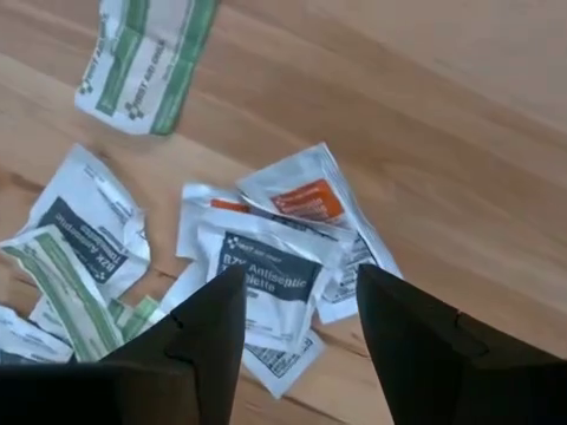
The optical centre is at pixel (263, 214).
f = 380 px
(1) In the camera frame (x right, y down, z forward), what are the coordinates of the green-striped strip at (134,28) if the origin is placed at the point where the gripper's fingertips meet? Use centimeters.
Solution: (-5.5, -7.8, 1.3)
